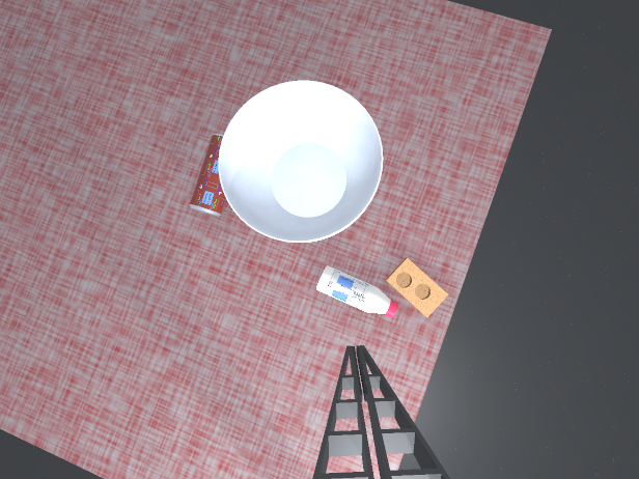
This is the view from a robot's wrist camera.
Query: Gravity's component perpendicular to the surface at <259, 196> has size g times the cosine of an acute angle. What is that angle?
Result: About 49°.
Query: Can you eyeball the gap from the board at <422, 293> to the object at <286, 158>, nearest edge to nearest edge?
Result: About 11 cm.
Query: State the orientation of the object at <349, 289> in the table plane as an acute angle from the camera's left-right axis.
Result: About 24°.
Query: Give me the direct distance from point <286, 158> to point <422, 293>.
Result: About 34 cm.
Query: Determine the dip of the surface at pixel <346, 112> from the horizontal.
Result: About 70°.
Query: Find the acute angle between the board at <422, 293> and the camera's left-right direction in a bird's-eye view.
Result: About 43°.
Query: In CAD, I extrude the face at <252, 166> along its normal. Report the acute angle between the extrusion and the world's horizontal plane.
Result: About 38°.
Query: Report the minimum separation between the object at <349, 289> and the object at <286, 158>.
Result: About 5 cm.
